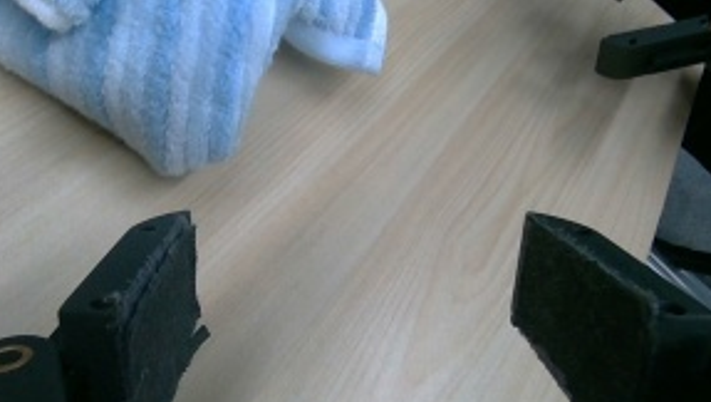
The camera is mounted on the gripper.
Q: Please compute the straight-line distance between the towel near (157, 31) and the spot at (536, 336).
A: 11.7 centimeters.
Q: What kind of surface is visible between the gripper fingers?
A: It is a flat, light-coloured surface with a wood-grain finish.
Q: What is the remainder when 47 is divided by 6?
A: The remainder is 5.
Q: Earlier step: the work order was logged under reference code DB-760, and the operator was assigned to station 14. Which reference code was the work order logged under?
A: The work order was logged under reference code DB-760.
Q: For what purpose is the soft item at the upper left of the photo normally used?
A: Drying or wiping things
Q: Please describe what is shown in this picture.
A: A blue and white striped towel lies on a light wood-grain surface, with two black gripper fingers in the foreground.
